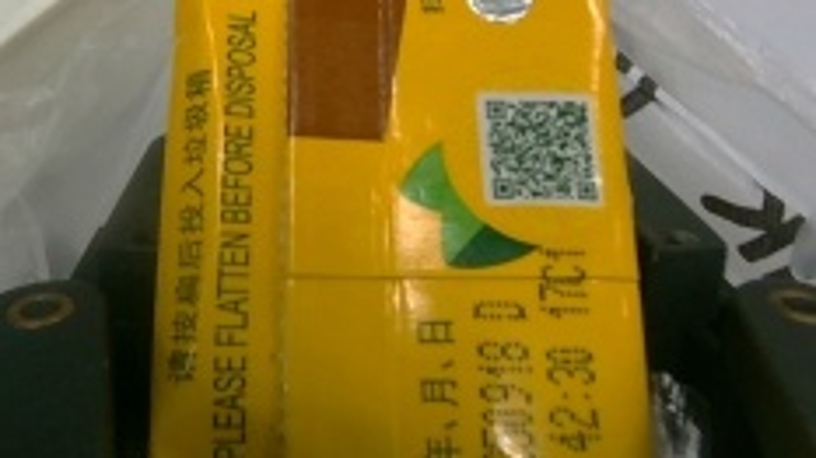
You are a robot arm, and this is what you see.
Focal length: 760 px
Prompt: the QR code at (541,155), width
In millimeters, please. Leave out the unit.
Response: 11

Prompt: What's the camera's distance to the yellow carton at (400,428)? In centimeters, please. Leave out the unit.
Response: 6.9

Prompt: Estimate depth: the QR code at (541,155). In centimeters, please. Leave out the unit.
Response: 7.5

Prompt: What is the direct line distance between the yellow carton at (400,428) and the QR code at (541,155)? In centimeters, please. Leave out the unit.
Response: 2.9

